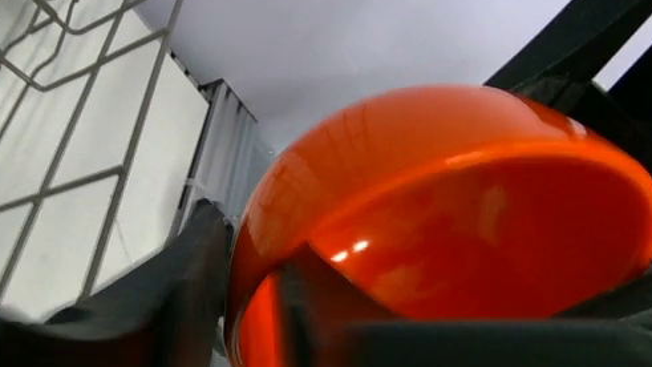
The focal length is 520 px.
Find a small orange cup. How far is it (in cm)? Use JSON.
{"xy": [462, 204], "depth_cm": 16.3}
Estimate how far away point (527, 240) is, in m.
0.16
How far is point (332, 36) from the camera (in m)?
0.65
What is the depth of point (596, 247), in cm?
14.2
